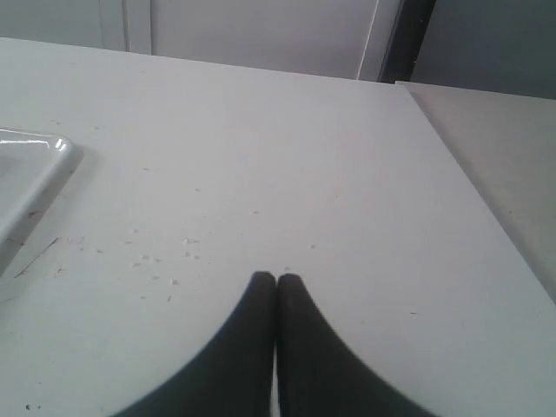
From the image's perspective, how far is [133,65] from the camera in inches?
24.28

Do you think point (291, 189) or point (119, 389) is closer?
point (119, 389)

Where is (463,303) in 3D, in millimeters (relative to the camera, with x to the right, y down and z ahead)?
(136, 83, 314)

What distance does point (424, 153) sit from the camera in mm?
495

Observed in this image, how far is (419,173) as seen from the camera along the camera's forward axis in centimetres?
45.7

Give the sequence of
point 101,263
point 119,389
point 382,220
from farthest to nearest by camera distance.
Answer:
point 382,220 > point 101,263 > point 119,389

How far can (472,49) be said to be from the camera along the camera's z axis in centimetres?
74.8

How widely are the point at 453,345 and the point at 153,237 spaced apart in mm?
227

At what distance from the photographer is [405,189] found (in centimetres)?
42.8

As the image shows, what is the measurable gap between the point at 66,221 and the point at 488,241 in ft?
1.155

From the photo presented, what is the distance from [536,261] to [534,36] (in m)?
0.528

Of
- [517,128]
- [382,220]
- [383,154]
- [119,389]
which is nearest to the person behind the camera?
[119,389]

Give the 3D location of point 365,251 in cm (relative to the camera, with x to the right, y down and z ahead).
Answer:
(7.2, 5.0, 34.7)

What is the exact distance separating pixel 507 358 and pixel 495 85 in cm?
63.1

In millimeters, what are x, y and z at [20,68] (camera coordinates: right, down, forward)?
(-338, -160, 570)

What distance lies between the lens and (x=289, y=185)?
0.414 metres

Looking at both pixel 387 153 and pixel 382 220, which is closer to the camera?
pixel 382 220

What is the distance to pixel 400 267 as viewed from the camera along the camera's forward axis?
33.6 cm

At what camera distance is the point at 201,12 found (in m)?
0.706

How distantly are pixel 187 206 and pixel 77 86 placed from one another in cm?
28.3

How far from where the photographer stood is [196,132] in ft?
1.570

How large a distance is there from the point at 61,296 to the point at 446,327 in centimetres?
25.7

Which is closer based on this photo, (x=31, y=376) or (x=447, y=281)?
(x=31, y=376)
